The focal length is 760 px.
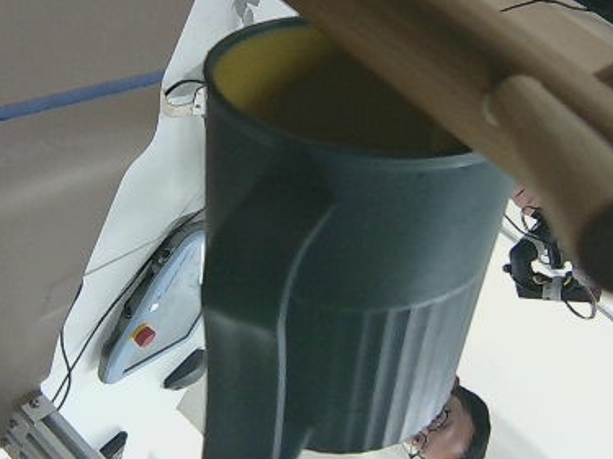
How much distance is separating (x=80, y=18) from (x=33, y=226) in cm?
17.1

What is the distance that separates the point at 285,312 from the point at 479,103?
58 millimetres

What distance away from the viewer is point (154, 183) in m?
0.870

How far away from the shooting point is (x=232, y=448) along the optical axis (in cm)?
17.4

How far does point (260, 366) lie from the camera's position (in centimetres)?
16.3

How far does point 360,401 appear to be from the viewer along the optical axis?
0.635 feet

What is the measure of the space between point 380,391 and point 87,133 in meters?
0.354

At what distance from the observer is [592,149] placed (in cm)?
10.3

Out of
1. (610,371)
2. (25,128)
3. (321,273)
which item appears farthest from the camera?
(610,371)

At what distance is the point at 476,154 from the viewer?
15.9 cm

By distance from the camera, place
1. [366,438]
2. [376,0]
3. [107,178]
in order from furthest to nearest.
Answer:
[107,178] > [366,438] > [376,0]

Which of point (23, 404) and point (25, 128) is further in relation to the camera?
point (23, 404)

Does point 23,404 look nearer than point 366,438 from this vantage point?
No

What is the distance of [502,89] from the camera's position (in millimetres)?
135

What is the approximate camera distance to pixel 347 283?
17.3cm

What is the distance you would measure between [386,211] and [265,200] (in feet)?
0.085

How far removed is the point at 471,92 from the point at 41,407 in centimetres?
66.2

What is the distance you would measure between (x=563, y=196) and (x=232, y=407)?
0.320 ft

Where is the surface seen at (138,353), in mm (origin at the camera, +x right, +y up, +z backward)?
(-249, -183, -1140)

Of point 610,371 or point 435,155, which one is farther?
point 610,371

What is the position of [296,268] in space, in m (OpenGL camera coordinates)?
(-0.002, -0.008, -0.161)

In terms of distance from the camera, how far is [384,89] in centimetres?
18.1

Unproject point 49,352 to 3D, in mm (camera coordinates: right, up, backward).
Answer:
(-228, -108, -684)
